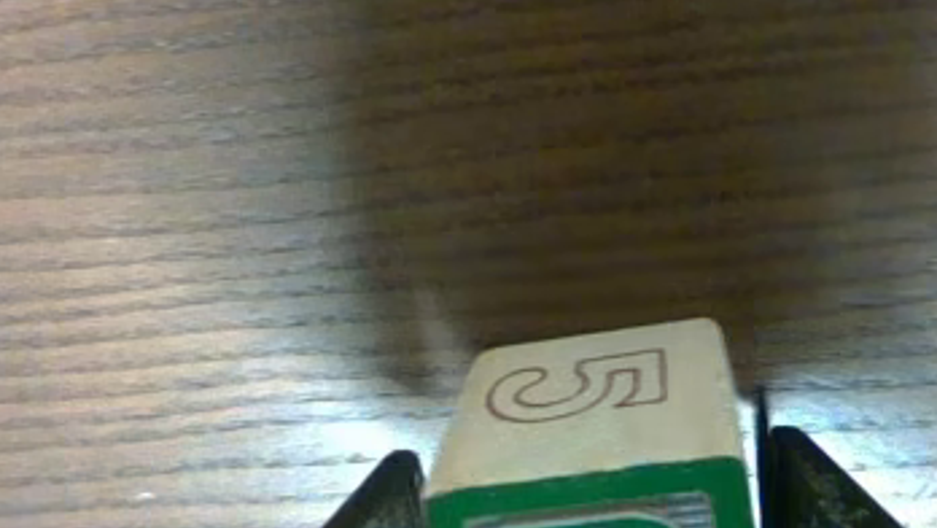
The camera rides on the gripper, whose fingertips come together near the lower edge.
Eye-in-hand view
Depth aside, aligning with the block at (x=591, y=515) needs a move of 0 centimetres right and 1 centimetre up.
